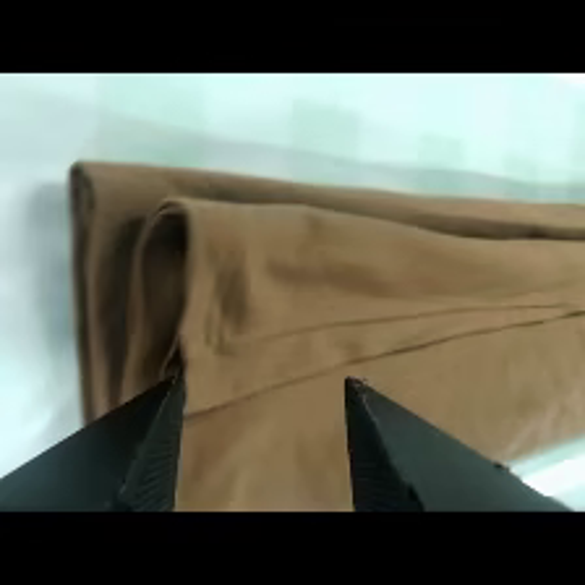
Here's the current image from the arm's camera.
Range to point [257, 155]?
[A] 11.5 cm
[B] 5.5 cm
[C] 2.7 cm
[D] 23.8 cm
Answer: D
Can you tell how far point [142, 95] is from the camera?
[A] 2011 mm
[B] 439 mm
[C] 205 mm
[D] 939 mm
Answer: C
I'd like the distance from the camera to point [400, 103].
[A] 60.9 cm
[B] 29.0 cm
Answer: B
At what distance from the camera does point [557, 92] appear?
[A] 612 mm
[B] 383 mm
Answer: B
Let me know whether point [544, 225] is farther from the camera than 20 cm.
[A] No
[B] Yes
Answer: B
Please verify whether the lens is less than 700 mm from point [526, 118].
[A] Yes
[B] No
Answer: A
